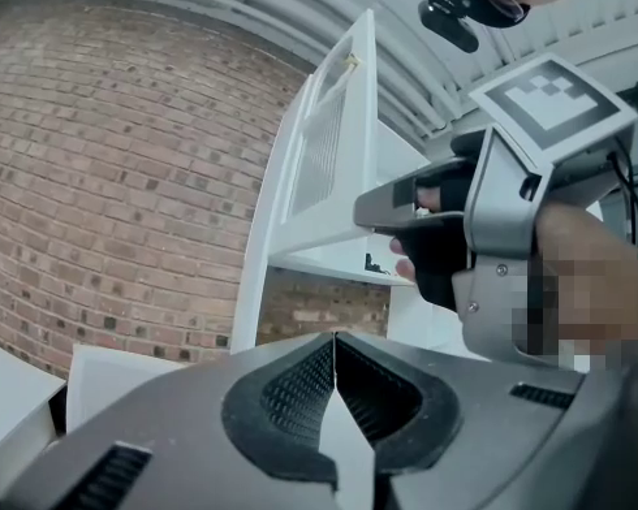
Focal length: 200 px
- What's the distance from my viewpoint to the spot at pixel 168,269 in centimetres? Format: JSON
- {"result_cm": 56.1}
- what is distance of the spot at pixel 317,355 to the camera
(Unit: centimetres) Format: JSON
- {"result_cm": 9.2}
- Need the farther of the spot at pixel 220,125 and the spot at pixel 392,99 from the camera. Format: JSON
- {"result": "spot at pixel 392,99"}
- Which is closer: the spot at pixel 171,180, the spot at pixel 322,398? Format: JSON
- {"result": "spot at pixel 322,398"}
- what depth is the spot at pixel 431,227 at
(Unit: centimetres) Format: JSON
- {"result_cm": 11.4}
